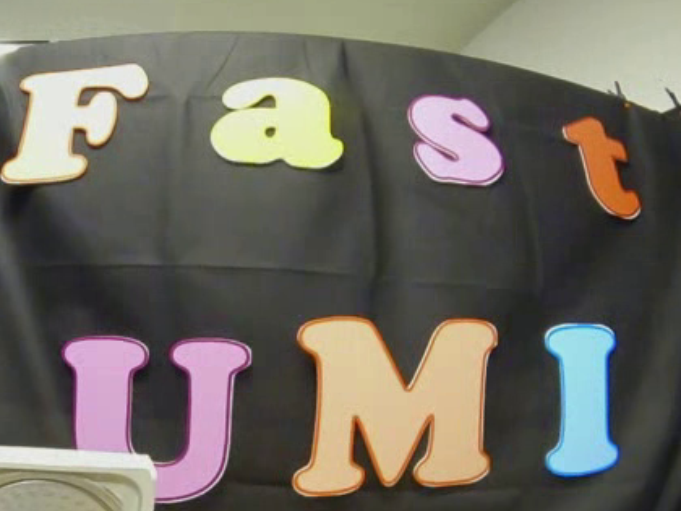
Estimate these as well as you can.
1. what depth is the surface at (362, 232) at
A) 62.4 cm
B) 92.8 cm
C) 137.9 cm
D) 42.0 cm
B) 92.8 cm
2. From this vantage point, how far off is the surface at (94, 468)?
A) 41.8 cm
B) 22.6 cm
A) 41.8 cm
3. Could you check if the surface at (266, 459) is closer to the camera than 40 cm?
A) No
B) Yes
A) No
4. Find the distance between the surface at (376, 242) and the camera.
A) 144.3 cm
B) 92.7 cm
B) 92.7 cm
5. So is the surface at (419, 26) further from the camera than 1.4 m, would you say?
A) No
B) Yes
B) Yes
